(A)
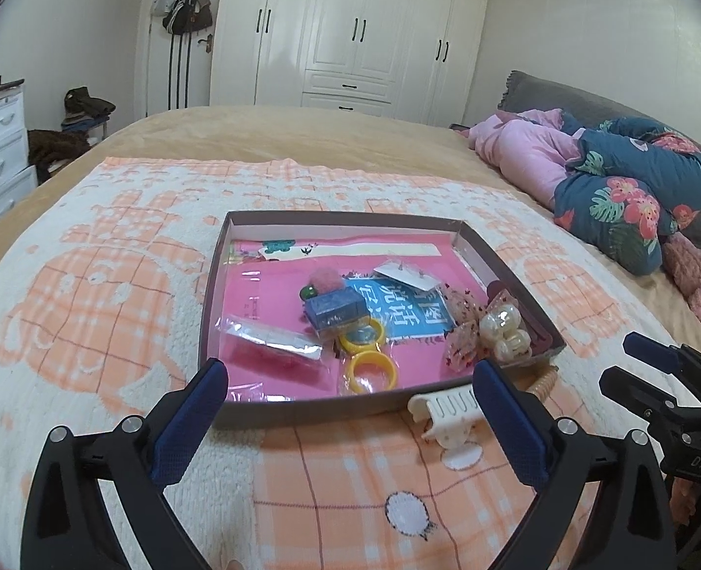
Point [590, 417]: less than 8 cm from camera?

no

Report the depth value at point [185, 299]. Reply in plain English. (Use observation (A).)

Roughly 24.5 cm from the viewpoint.

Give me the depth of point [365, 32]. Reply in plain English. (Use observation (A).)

187.9 cm or so.

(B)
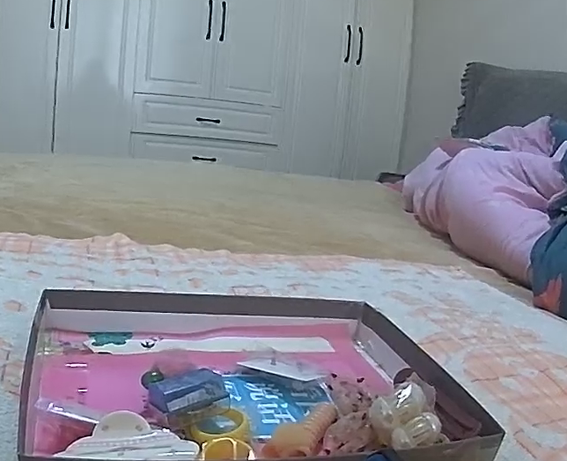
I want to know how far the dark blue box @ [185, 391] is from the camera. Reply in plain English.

I'd say 30.9 cm.

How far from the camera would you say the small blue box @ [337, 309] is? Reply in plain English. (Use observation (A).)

22.0 cm.

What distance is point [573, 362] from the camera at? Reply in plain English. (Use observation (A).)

Close to 25.3 cm.

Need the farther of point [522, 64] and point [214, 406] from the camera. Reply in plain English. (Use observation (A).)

Point [522, 64], I'd say.

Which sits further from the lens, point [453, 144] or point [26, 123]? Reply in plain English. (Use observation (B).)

Looks like point [26, 123].

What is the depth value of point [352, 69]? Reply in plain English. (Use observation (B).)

301.2 cm.

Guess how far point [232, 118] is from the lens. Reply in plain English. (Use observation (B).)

Roughly 285.5 cm.

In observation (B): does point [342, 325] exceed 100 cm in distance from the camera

no

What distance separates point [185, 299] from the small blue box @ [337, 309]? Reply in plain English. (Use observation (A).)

Looks like 14.1 cm.

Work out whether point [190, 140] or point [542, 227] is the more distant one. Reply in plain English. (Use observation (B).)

Point [190, 140] is the farther one.

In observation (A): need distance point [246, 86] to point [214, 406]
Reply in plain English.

Looks like 266.8 cm.

